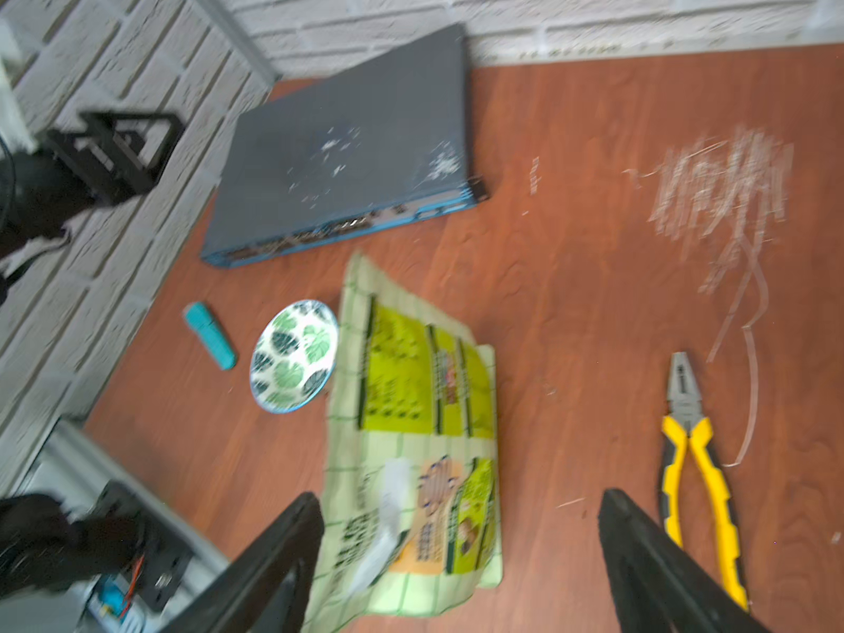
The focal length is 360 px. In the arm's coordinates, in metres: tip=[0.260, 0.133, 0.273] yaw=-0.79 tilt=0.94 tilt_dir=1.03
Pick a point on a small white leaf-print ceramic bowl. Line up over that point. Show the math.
Small white leaf-print ceramic bowl: pixel (296, 346)
Going straight down, the gripper lands at: (560, 496)
Gap right in the image ≈ -0.313 m
Gap up in the image ≈ 0.160 m
Image right, in the arm's axes = (cos(yaw), sin(yaw)) = (cos(-0.79), sin(-0.79)) = (0.704, -0.710)
Image up, in the arm's axes = (-sin(yaw), cos(yaw)) = (0.710, 0.704)
Move = gap right * image right + gap up * image up = -0.313 * (0.704, -0.710) + 0.160 * (0.710, 0.704) = (-0.107, 0.335) m
Target = tip + move = (0.260, 0.133) + (-0.107, 0.335) = (0.153, 0.468) m
Distance to move = sqrt((-0.107)^2 + 0.335^2) = 0.352 m
Lined up to begin with (within 0.02 m)? 0.352 >= 0.02, so no
